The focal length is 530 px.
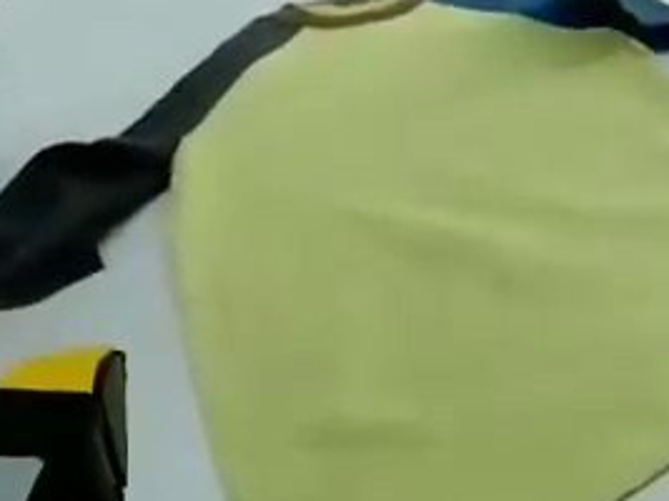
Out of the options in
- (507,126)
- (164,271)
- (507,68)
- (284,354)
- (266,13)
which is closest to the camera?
(284,354)

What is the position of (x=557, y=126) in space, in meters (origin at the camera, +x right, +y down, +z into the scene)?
(0.134, -0.072, 0.293)

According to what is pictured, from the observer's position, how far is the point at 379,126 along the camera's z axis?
31.2 cm

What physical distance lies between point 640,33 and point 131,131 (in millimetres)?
396

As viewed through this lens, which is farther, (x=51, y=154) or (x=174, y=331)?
(x=51, y=154)

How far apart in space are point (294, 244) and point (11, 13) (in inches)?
22.61

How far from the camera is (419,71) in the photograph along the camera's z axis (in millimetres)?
349

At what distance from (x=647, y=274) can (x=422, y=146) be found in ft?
0.47

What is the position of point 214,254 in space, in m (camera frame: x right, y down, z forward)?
(-0.060, 0.004, 0.263)

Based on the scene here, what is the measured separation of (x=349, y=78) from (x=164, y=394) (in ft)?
0.79

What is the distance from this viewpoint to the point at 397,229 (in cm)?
25.9

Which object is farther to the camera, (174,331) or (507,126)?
(507,126)

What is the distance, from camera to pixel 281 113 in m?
0.33

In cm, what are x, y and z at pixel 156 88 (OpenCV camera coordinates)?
(-13.8, -11.4, 37.6)

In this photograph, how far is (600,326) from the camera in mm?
207

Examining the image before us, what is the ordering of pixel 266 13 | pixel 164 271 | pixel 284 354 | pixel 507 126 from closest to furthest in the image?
1. pixel 284 354
2. pixel 164 271
3. pixel 507 126
4. pixel 266 13

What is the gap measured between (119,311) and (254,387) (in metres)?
0.08

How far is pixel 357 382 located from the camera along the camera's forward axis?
0.21 m

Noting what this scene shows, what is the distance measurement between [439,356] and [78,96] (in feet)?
1.12

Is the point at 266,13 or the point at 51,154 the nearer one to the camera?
the point at 51,154

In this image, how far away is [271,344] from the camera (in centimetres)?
22.6

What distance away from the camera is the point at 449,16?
0.40 meters

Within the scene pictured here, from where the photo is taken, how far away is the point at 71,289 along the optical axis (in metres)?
0.26
